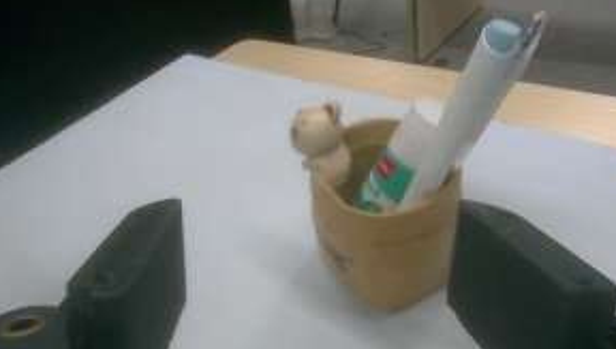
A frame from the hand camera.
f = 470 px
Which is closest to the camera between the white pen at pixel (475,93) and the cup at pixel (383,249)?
white pen
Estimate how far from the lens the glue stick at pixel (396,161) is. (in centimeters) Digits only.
22.6
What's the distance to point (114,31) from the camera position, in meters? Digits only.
1.228
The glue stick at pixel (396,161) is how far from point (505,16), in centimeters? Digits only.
214.8
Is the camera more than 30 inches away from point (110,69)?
Yes
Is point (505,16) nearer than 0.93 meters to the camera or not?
No
